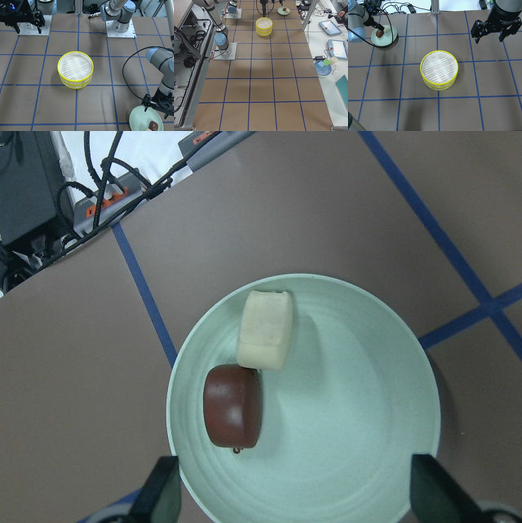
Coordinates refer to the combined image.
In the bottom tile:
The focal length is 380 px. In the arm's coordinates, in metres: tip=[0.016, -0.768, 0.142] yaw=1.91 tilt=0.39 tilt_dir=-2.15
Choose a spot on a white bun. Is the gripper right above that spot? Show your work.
White bun: at (266, 328)
Spot straight below the gripper: (322, 438)
Gap right in the image ~ -0.032 m
Gap up in the image ~ 0.077 m
Image right, in the arm's axes = (cos(yaw), sin(yaw)) = (cos(1.91), sin(1.91)) = (-0.333, 0.943)
Image up, in the arm's axes = (-sin(yaw), cos(yaw)) = (-0.943, -0.333)
Move = gap right * image right + gap up * image up = -0.032 * (-0.333, 0.943) + 0.077 * (-0.943, -0.333) = (-0.062, -0.056) m
Goal = tip + move = (0.016, -0.768) + (-0.062, -0.056) = (-0.046, -0.824) m
Length of the move = sqrt((-0.062)**2 + (-0.056)**2) = 0.084 m
Lined up (within 0.02 m)? 0.084 >= 0.02, so no
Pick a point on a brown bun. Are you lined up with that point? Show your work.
Brown bun: at (232, 405)
Spot straight below the gripper: (322, 438)
Gap right in the image ~ -0.058 m
Gap up in the image ~ 0.025 m
Image right, in the arm's axes = (cos(yaw), sin(yaw)) = (cos(1.91), sin(1.91)) = (-0.333, 0.943)
Image up, in the arm's axes = (-sin(yaw), cos(yaw)) = (-0.943, -0.333)
Move = gap right * image right + gap up * image up = -0.058 * (-0.333, 0.943) + 0.025 * (-0.943, -0.333) = (-0.004, -0.063) m
Goal = tip + move = (0.016, -0.768) + (-0.004, -0.063) = (0.012, -0.831) m
Length of the move = sqrt((-0.004)**2 + (-0.063)**2) = 0.063 m
Lined up (within 0.02 m)? 0.063 >= 0.02, so no
